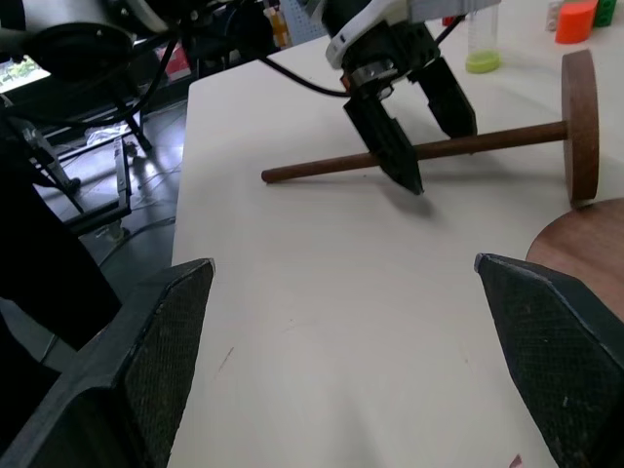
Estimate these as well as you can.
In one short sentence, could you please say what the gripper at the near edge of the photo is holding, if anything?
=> The near gripper is open and isn't holding anything.
I need the actual distance from pixel 225,374 to the pole at 487,141, not the on-screen one.
=> Roughly 21.5 cm.
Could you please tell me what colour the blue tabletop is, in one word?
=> White
Next: pixel 484,153 or pixel 595,115, which is closer to the camera?
=> Pixel 595,115.
Need to know the nearer one: pixel 332,189 or pixel 225,374.
=> Pixel 225,374.
From this vantage point, how far off is the pole at 487,141?
=> Roughly 24.2 cm.
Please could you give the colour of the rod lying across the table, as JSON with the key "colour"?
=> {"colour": "brown"}
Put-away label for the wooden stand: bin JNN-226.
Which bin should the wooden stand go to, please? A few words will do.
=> Bin JNN-226
